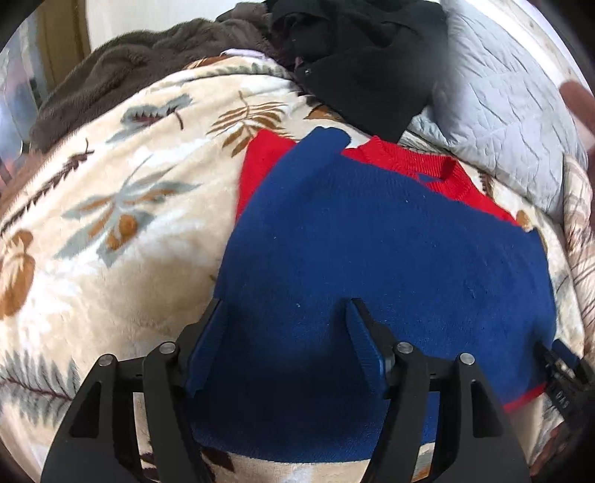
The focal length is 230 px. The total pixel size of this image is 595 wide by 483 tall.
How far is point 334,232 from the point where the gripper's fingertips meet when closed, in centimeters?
5.1

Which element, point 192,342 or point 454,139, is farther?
point 454,139

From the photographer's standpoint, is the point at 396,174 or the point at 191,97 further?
the point at 191,97

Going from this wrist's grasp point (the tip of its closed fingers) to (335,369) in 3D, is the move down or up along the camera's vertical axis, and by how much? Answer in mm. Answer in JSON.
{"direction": "down", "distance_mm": 26}

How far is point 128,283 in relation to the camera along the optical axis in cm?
12.6

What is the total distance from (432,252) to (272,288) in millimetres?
111

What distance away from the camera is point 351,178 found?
0.166m

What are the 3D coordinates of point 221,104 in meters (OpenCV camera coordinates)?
(-0.095, -0.200, 0.278)

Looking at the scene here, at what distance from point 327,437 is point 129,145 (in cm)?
34.0

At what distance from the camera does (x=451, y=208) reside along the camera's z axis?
171mm

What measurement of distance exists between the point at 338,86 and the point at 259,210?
0.264 metres

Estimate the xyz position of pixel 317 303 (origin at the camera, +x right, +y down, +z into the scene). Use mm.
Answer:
(15, 31, 114)

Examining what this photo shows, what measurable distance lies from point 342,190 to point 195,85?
332 millimetres

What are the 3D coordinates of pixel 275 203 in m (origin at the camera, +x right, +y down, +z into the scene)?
(-0.007, -0.025, 0.143)

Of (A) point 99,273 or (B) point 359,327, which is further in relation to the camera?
(A) point 99,273

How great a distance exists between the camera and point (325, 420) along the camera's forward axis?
0.275 feet

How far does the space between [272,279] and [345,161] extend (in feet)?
0.397

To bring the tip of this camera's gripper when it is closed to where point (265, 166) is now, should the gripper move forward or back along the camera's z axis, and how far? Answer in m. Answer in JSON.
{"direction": "forward", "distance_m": 0.045}

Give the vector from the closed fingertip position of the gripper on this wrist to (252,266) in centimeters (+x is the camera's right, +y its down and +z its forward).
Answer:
(-1.9, -2.2, -0.6)

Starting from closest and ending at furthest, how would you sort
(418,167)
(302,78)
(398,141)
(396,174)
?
(396,174), (418,167), (398,141), (302,78)

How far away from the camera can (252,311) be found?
0.113 meters

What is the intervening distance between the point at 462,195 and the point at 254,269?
25.7 centimetres

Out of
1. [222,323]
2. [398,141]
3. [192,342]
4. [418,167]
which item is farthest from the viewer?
[398,141]

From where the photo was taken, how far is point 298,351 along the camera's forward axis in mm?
102

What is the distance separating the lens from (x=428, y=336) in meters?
0.104

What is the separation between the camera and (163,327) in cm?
11.9

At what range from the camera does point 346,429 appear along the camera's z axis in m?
0.080
